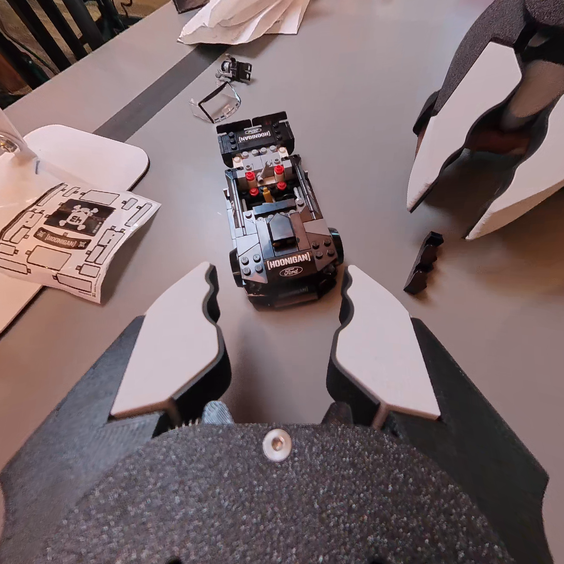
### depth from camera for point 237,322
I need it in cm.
16.9cm

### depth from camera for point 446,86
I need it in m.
0.141m

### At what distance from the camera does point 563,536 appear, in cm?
11.4cm

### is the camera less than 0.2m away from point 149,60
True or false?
false

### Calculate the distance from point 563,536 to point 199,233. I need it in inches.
11.0in

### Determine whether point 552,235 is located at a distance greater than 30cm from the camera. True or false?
false

